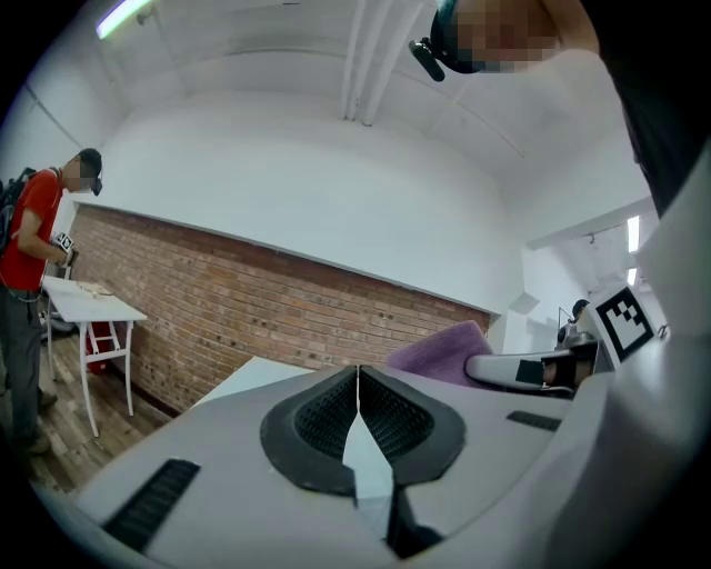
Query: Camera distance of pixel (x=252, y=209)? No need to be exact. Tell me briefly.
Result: The depth of pixel (x=252, y=209) is 87 cm.
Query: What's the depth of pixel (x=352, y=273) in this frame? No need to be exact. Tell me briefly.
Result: Pixel (x=352, y=273) appears at a camera distance of 111 cm.
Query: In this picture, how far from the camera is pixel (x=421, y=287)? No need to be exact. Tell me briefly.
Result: Relative to the camera, pixel (x=421, y=287) sits at a depth of 108 cm.
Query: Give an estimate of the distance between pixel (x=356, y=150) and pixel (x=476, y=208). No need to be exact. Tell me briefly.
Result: The Euclidean distance from pixel (x=356, y=150) to pixel (x=476, y=208) measures 126 cm.
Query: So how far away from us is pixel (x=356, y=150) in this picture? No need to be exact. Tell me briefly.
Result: The range from the camera to pixel (x=356, y=150) is 111 cm.
